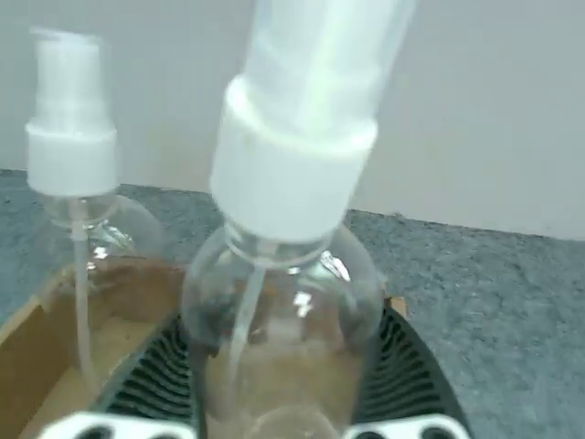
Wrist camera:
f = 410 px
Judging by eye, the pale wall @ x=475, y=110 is 24.1 cm from the camera.
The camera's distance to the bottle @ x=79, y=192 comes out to 11.2 cm.
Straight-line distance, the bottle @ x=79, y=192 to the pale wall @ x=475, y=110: 21.4 cm.
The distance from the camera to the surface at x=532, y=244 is 27.3 cm.
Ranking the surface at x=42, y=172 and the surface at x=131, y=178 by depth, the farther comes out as the surface at x=131, y=178.
